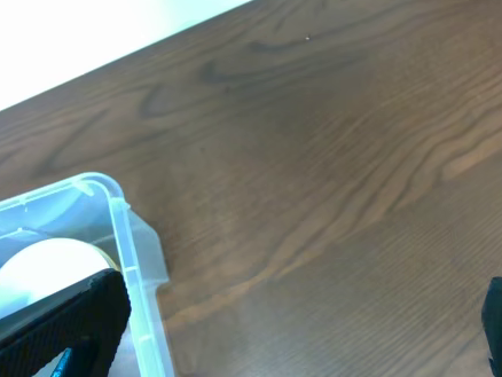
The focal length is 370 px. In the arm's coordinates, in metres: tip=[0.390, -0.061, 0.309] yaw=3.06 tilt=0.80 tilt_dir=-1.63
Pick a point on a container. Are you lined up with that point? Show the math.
Container: pixel (78, 209)
Going straight down, the gripper lands at: (308, 311)
Error right in the picture: about -0.198 m
Error up in the picture: about 0.081 m
Picture right, in the arm's axes = (cos(yaw), sin(yaw)) = (cos(3.06), sin(3.06)) = (-0.997, 0.082)
Picture up, in the arm's axes = (-sin(yaw), cos(yaw)) = (-0.082, -0.997)
Move = error right * picture right + error up * picture up = -0.198 * (-0.997, 0.082) + 0.081 * (-0.082, -0.997) = (0.191, -0.097) m
Goal = tip + move = (0.390, -0.061) + (0.191, -0.097) = (0.581, -0.158) m
Length of the move = sqrt(0.191^2 + (-0.097)^2) = 0.214 m
Lined up (within 0.02 m)? 0.214 >= 0.02, so no
